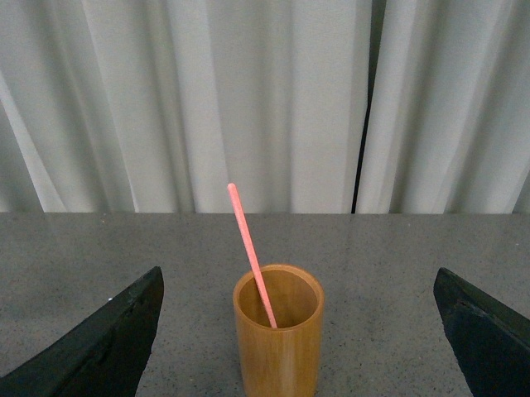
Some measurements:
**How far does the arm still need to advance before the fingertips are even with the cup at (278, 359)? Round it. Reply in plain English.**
The along-axis distance from the fingertips to the cup works out to 10 cm.

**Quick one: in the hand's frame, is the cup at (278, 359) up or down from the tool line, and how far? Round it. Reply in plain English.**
In gripper coordinates, the vertical correction needed to align with the cup at (278, 359) is 19 cm down.

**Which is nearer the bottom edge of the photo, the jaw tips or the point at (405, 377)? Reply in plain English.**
The point at (405, 377) is nearer the bottom of the photo than the jaw tips.

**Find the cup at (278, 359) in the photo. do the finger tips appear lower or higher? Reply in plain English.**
The finger tips are higher in the photo.

